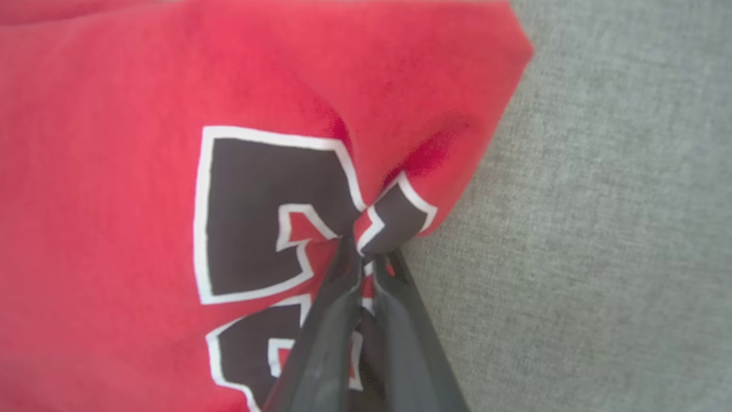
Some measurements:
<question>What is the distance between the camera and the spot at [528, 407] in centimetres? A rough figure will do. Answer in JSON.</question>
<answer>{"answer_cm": 9}</answer>
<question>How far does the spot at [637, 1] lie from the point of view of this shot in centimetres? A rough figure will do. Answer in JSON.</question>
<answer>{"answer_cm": 8}</answer>
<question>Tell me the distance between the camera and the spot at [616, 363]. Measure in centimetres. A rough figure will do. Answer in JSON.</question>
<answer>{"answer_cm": 9}</answer>
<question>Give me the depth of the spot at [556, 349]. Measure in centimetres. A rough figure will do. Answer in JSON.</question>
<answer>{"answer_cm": 9}</answer>
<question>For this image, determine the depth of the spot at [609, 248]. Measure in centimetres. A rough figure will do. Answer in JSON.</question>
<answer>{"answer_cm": 9}</answer>
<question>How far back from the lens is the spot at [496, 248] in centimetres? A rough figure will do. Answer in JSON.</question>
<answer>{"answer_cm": 9}</answer>
